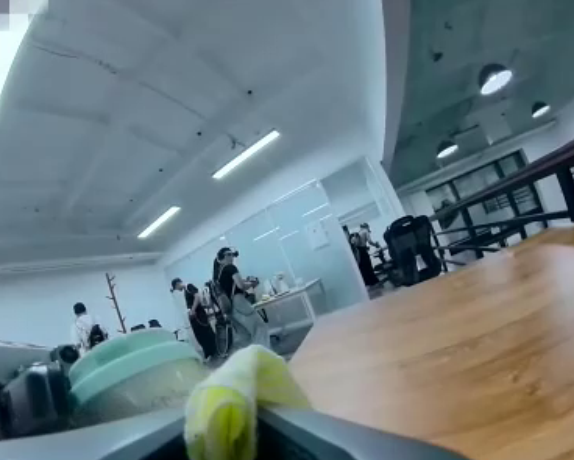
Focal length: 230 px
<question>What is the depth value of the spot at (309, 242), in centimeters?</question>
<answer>Estimated at 424 centimeters.</answer>
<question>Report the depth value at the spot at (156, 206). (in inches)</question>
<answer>The spot at (156, 206) sits about 185 inches away.</answer>
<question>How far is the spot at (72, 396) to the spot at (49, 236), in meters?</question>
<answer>About 5.04 meters apart.</answer>
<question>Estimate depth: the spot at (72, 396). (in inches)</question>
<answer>I'd say 2 inches.</answer>
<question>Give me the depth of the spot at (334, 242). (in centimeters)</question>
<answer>Looks like 413 centimeters.</answer>
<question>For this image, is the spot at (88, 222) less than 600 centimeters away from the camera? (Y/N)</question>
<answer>Y</answer>
